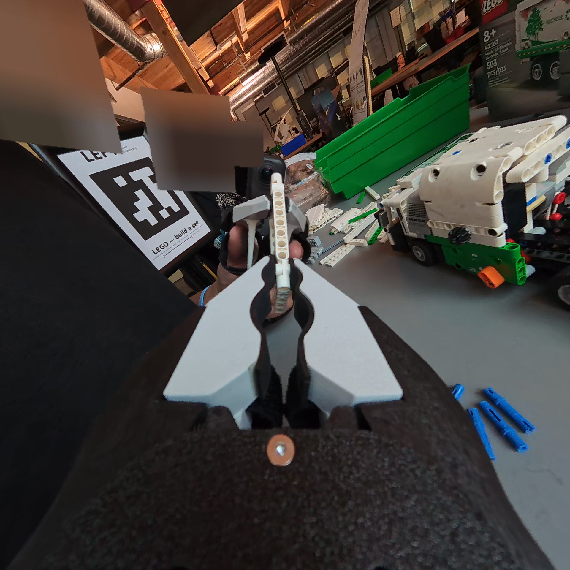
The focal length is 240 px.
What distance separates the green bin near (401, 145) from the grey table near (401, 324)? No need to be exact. Straight line: 43 cm.
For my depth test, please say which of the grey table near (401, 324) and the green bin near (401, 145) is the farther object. The green bin, by depth.
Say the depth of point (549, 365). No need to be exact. I'd estimate 13 cm.
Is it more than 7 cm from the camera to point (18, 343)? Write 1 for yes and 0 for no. 1
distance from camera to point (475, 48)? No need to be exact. Maybe 353 cm.
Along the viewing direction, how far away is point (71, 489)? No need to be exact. Somewhere near 5 cm.
